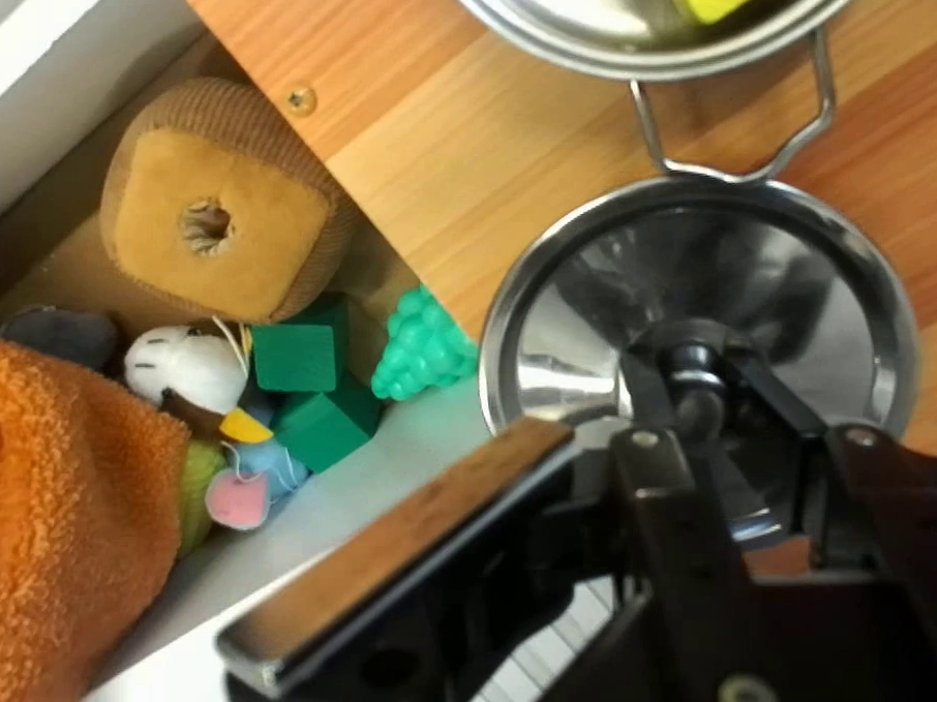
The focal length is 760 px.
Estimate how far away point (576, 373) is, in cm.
18.6
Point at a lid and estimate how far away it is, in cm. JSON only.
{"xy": [704, 243], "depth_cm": 17.5}
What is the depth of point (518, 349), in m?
0.185
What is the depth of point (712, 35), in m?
0.160
